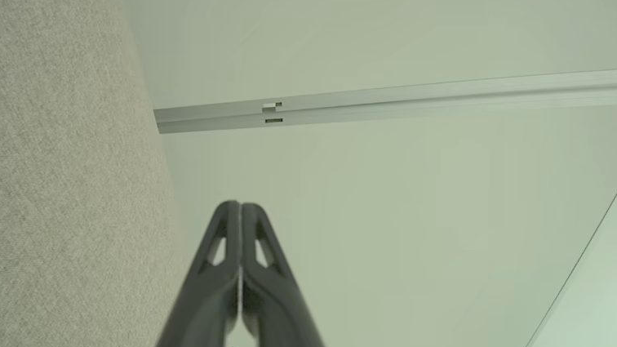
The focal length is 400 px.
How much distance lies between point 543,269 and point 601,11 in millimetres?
640

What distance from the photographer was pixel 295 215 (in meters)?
0.954

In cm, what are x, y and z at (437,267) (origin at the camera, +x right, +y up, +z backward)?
(33.4, -24.5, -110.6)

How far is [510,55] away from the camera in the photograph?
75.4cm

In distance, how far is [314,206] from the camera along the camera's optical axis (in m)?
0.940

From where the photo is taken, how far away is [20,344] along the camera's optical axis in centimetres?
16.4

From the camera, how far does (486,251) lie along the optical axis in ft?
3.548

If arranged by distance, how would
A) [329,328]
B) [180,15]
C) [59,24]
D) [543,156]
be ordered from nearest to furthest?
[59,24] < [180,15] < [543,156] < [329,328]

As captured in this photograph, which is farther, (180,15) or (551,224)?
(551,224)

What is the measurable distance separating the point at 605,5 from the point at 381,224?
1.818 ft

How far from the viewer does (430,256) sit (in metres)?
1.080

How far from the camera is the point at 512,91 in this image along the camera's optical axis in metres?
0.800

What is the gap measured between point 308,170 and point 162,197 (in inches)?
19.76

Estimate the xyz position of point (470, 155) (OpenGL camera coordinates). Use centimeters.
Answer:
(32.5, 3.5, -88.8)

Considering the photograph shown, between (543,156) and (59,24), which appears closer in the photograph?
(59,24)

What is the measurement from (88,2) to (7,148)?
0.457 ft

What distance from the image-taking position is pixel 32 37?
0.614 ft

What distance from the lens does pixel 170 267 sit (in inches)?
15.48

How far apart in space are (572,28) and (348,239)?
584 millimetres

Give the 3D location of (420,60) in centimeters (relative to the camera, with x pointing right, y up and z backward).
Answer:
(19.0, 19.3, -74.3)

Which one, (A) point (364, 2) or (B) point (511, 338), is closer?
(A) point (364, 2)

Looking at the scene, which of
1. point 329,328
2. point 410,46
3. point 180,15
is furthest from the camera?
point 329,328

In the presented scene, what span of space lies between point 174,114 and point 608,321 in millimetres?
1382
